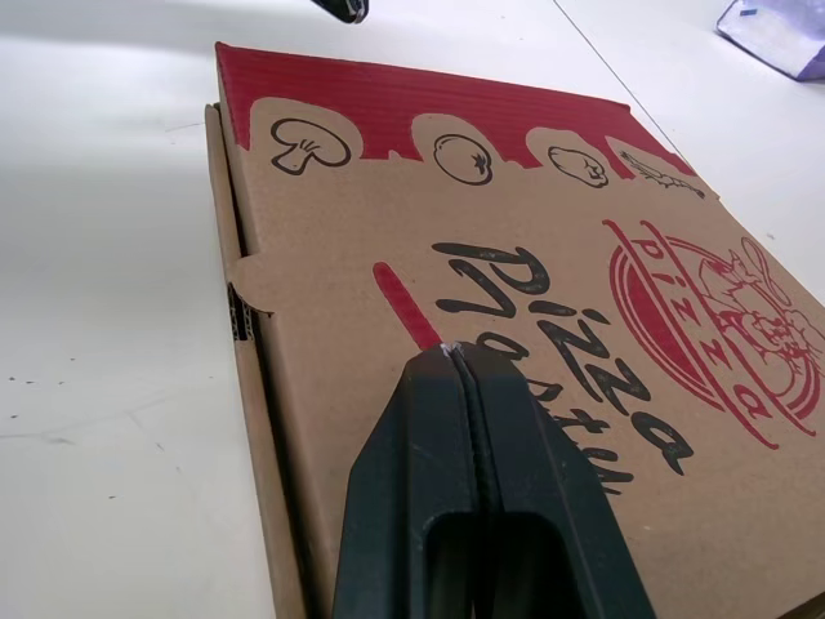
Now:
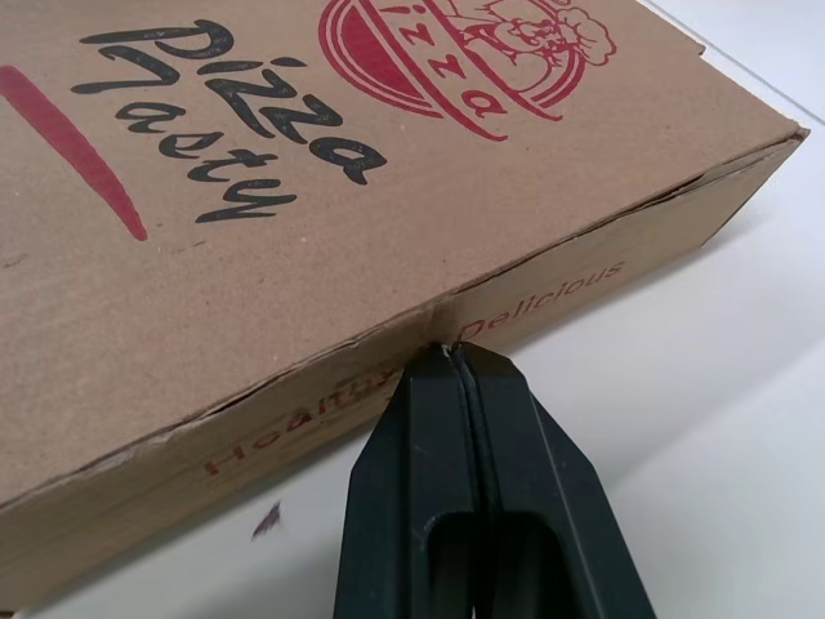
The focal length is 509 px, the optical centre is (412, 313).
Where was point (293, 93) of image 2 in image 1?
[606, 353]
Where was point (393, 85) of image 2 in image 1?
[680, 364]
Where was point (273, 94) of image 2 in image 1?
[592, 351]
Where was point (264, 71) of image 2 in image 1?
[579, 321]
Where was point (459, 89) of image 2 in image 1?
[730, 381]
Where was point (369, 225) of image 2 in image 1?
[696, 524]
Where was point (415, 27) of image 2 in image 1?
[682, 302]
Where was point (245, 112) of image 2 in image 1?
[575, 367]
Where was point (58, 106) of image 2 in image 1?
[428, 320]
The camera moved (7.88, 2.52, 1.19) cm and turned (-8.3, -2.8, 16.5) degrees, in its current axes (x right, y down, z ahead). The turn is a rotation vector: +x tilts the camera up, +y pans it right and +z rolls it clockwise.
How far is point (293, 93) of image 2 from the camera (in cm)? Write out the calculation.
Same point in image 1: (606, 353)
Lens distortion: small
With the camera's turn undone = (606, 353) rotated by (8.3, 2.8, -16.5) degrees = (629, 218)
Parallax in x = 629 − 293 = 336 px
Pixels from centre = 629 − 412 = 217 px
Depth = (focal length × move right − pixels from centre × move ahead) ÷ parallax = (509 × 7.88 − 217 × 1.19) ÷ 336 = (4010.92 − 258.23) ÷ 336 = 3752.69 ÷ 336 = 11.2 cm
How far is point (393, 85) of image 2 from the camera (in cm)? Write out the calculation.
Same point in image 1: (680, 364)
Lens distortion: small
With the camera's turn undone = (680, 364) rotated by (8.3, 2.8, -16.5) degrees = (707, 207)
Parallax in x = 707 − 393 = 314 px
Pixels from centre = 707 − 412 = 295 px
Depth = (focal length × move right − pixels from centre × move ahead) ÷ parallax = (509 × 7.88 − 295 × 1.19) ÷ 314 = (4010.92 − 351.05) ÷ 314 = 3659.87 ÷ 314 = 11.7 cm
